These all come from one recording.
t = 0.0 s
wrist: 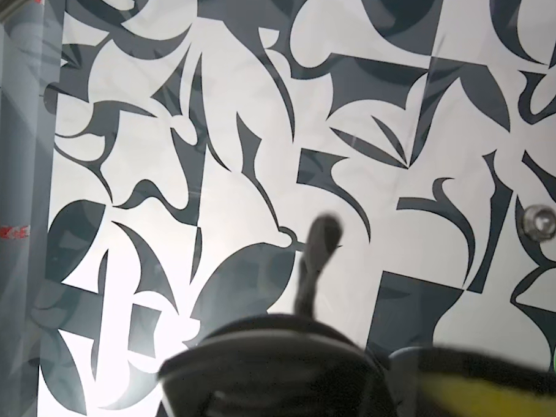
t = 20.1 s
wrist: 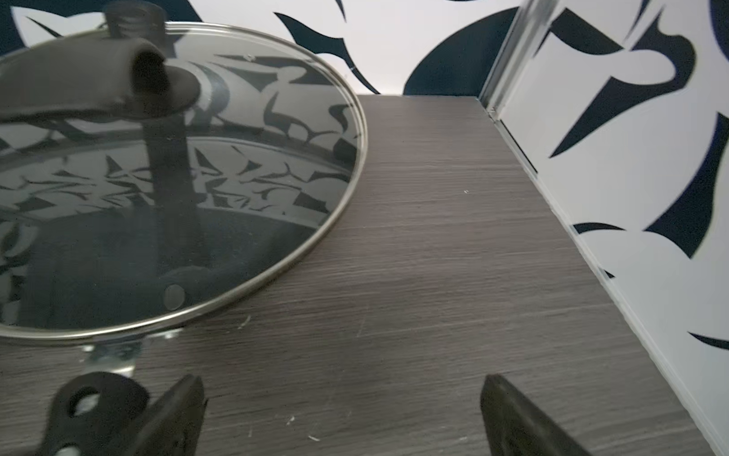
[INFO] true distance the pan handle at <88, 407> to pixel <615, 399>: 0.320 m.
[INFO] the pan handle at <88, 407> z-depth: 0.113 m.
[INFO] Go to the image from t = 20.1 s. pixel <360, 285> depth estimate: 0.261 m.
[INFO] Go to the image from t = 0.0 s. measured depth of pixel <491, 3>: 0.637 m.
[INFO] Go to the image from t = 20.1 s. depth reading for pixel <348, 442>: 0.195 m.
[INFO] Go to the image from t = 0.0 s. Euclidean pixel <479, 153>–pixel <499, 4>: 0.208 m.
